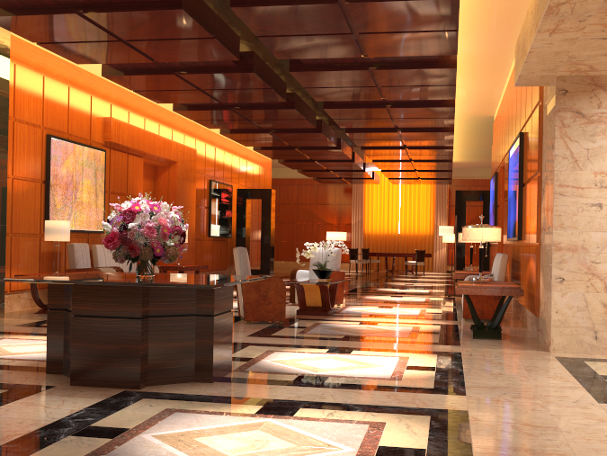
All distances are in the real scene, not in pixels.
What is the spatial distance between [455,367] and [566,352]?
1.67 m

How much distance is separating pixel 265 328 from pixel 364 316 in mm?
2369

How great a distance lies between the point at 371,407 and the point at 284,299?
504cm

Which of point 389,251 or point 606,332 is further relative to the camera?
point 389,251

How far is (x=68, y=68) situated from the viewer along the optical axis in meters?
12.6

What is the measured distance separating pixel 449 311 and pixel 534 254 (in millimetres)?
3617

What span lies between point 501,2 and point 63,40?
547cm

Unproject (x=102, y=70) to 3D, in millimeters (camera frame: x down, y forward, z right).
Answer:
(-2172, 10997, -2770)

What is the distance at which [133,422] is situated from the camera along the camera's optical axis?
4.48m

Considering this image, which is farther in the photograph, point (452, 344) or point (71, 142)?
point (71, 142)

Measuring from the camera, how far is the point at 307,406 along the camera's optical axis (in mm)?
5007

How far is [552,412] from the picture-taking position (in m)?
5.02

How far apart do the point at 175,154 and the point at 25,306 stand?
6.40 meters

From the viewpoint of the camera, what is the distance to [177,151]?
17.2 metres

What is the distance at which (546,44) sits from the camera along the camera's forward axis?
6.72m

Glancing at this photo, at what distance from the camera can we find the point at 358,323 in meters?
10.4

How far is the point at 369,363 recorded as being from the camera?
271 inches

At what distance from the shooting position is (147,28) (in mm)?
8481

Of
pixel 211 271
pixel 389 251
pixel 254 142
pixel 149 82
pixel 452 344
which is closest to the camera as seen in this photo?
pixel 452 344

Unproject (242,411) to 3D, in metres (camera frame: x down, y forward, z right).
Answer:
(1.12, 4.83, -0.37)

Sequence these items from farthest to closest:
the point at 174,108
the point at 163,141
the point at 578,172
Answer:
1. the point at 163,141
2. the point at 174,108
3. the point at 578,172

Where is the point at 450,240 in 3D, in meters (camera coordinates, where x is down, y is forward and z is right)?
(0.49, 31.17, 5.75)

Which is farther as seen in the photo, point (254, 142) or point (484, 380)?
point (254, 142)
